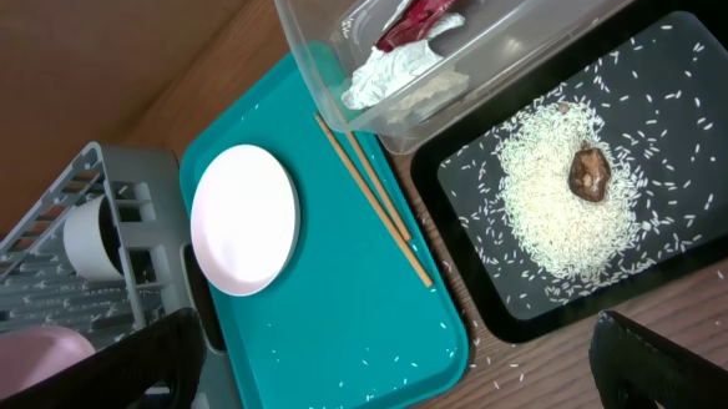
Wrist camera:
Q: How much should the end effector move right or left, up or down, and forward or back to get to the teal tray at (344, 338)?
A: left 5.6cm, then down 26.2cm, then forward 25.4cm
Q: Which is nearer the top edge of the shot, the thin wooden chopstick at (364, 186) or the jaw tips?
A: the thin wooden chopstick at (364, 186)
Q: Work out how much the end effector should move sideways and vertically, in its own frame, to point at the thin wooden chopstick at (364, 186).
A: left 3.5cm, then down 11.3cm
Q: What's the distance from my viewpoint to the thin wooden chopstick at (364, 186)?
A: 43.5cm
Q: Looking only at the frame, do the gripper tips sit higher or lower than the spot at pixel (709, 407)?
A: higher
